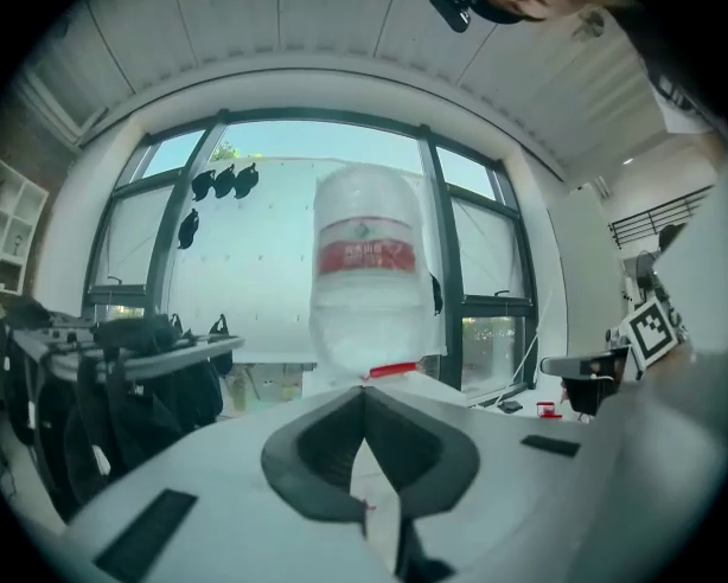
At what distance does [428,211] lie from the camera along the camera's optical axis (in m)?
1.144

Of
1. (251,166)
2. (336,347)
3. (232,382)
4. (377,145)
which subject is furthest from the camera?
(377,145)

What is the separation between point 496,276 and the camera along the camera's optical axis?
1.177 m

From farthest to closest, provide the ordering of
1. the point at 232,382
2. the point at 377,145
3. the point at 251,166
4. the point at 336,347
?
the point at 377,145, the point at 251,166, the point at 232,382, the point at 336,347

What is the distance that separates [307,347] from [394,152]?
1.535 m

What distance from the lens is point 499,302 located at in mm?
1072

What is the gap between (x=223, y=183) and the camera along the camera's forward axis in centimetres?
87.3

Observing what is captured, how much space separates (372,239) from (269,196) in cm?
98.3

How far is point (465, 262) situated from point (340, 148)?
1206mm

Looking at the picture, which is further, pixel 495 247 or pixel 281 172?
pixel 495 247

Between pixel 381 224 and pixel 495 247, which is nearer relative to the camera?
pixel 381 224

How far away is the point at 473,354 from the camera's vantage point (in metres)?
1.058

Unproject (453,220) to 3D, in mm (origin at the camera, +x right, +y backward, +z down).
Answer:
(596, -1086, -471)

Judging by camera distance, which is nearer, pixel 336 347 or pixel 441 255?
pixel 336 347

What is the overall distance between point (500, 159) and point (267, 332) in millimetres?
2639

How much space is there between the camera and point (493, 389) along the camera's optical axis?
3.555 feet

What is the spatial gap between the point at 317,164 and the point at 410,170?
69.6 cm

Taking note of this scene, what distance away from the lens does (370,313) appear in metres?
0.300

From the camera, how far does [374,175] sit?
0.339 metres

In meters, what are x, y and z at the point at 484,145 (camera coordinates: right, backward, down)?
(1.207, -1.312, -1.471)

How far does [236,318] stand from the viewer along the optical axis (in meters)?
0.803

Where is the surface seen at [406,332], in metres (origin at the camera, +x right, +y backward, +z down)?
(0.078, -0.322, 0.075)

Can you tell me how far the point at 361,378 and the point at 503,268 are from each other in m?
1.469
